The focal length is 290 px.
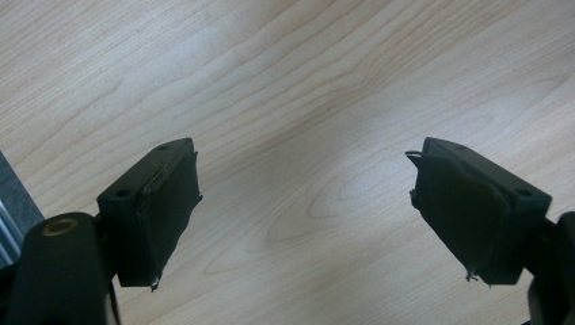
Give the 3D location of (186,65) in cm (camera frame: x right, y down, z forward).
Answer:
(-6.0, -5.8, 17.7)

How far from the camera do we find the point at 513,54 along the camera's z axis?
0.569 ft

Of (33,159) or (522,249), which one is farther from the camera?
(33,159)

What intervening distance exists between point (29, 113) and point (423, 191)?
0.744ft

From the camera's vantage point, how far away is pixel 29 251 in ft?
0.203

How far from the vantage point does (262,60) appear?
17.6 centimetres

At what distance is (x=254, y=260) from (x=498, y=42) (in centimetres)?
19.9

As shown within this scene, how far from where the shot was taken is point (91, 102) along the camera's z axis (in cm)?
18.0

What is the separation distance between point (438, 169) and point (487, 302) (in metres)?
0.148

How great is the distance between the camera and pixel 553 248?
2.59 inches

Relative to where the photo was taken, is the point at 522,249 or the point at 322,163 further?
the point at 322,163

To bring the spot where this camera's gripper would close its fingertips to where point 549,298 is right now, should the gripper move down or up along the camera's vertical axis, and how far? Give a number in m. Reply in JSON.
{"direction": "down", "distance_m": 0.023}

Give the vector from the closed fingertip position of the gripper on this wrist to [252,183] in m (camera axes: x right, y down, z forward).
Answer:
(-0.031, 0.007, 0.069)

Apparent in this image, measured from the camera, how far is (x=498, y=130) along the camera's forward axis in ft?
0.580

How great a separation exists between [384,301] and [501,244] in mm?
133

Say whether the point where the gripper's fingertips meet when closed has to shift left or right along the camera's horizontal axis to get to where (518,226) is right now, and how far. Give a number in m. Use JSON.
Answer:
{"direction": "right", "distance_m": 0.045}

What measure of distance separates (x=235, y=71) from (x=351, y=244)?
0.423 ft

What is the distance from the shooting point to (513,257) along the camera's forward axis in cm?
7.3

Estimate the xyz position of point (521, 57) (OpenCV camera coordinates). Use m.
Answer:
(0.140, -0.062, 0.174)

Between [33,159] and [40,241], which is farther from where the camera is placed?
[33,159]

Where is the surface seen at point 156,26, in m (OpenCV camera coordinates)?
(-0.078, -0.082, 0.176)

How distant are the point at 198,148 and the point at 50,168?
96 mm

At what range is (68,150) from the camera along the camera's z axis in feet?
0.599

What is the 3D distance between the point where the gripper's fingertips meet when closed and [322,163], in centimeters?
6.9

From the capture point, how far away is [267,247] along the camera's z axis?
18.5cm
